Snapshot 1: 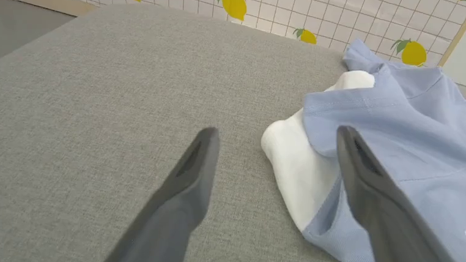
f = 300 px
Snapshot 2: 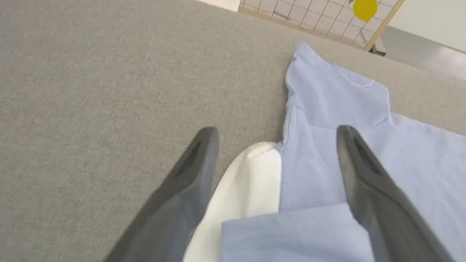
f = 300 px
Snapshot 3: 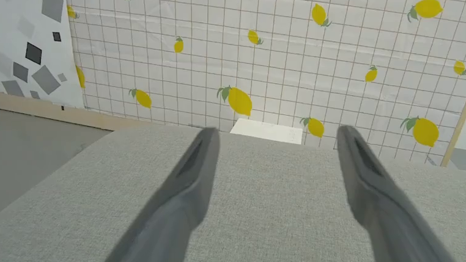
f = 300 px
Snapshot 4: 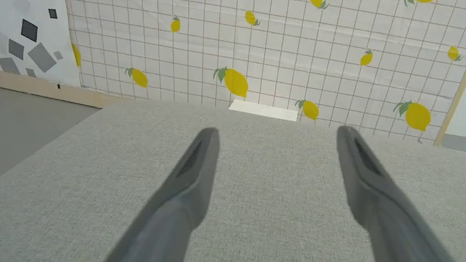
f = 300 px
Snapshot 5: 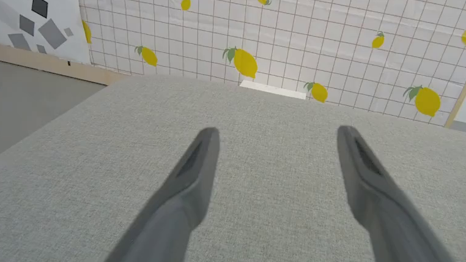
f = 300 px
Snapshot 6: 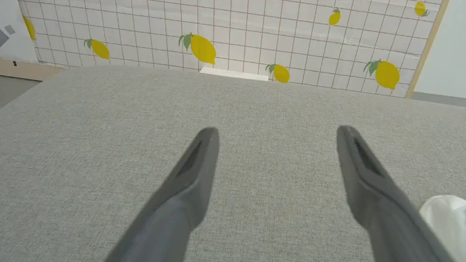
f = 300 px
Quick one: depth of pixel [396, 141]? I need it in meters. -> ~0.314m
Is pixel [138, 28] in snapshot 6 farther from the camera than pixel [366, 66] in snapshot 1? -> Yes
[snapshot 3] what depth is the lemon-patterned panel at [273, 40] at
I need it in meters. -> ~0.861m
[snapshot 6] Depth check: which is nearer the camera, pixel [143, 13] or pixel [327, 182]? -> Pixel [327, 182]
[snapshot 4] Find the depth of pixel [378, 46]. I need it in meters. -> ~0.814m
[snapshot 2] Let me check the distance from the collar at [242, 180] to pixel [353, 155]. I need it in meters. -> ~0.182m
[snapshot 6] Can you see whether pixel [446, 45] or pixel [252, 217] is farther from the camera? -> Pixel [446, 45]
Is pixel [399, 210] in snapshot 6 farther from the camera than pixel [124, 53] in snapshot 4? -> No
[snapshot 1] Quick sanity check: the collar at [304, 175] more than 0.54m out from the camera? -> No
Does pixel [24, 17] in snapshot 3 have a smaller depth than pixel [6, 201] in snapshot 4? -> No
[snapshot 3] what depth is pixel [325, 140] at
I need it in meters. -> ~0.962m
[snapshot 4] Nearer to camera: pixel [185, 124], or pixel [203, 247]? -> Pixel [203, 247]
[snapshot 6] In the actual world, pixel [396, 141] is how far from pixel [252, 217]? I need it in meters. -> ~0.194m
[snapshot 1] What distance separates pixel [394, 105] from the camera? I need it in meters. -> ~0.247m
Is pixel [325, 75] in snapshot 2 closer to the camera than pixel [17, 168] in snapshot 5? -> No
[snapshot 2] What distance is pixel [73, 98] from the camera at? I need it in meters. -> ~0.286m
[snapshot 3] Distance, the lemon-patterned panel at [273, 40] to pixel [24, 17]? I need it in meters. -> ~0.841m
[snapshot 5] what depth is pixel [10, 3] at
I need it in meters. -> ~1.102m
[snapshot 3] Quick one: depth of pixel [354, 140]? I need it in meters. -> ~0.092m
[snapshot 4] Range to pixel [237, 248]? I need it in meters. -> ~0.250m
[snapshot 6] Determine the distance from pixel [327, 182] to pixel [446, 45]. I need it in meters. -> ~1.054m
